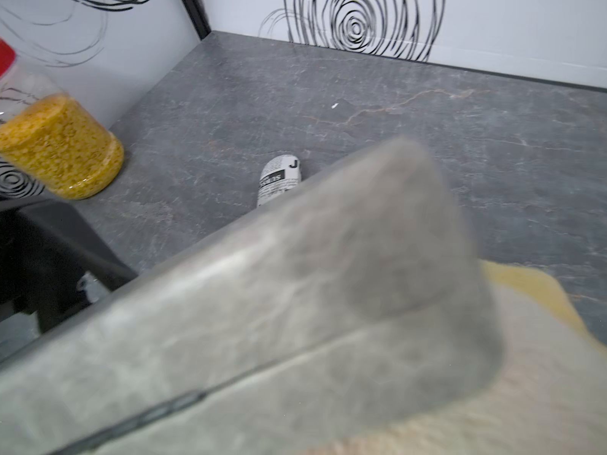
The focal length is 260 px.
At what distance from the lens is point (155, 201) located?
414 mm

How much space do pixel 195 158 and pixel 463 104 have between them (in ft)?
1.42

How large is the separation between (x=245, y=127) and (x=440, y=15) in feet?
1.18

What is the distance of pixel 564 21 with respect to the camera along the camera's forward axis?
1.127 feet

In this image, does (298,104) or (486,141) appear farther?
(298,104)

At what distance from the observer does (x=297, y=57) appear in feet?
1.71

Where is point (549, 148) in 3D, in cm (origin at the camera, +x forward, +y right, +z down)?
(32.3, 30.6, -9.2)

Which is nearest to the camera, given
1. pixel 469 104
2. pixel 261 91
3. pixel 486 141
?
pixel 486 141

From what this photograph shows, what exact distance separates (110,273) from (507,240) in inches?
13.95

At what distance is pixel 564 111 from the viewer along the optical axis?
34.2 centimetres

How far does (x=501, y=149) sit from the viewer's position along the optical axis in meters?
0.34

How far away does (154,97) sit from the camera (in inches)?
21.98

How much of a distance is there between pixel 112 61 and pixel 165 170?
32.7cm

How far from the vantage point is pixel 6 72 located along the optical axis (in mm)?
316

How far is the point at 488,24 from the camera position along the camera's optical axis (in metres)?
0.39

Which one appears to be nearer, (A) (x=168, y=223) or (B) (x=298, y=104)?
(A) (x=168, y=223)

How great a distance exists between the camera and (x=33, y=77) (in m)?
0.35

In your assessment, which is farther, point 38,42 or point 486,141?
point 38,42

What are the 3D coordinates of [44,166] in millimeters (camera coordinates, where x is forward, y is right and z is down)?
(380, -396, -87)

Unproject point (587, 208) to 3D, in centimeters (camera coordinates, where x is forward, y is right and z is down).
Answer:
(28.3, 30.9, -2.0)

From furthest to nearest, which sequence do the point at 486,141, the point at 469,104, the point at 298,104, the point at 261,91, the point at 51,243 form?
the point at 261,91 → the point at 298,104 → the point at 469,104 → the point at 486,141 → the point at 51,243

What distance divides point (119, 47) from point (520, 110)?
76.9 cm

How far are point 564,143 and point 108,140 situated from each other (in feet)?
2.25
